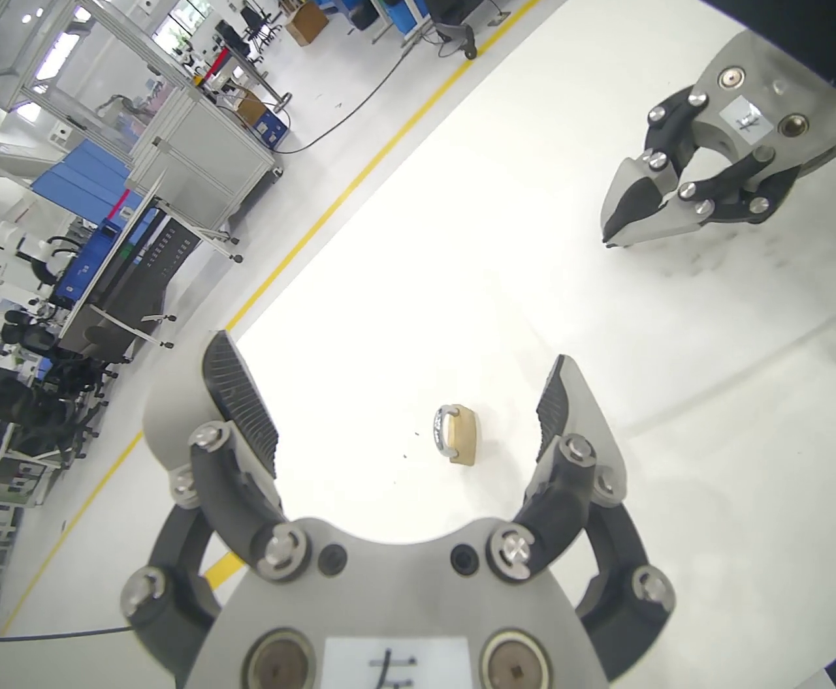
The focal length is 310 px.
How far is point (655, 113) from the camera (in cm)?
16.4
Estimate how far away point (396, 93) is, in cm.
208.2
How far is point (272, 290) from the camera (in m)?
2.00
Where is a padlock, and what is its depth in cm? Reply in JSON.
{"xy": [458, 434], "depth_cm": 24.5}
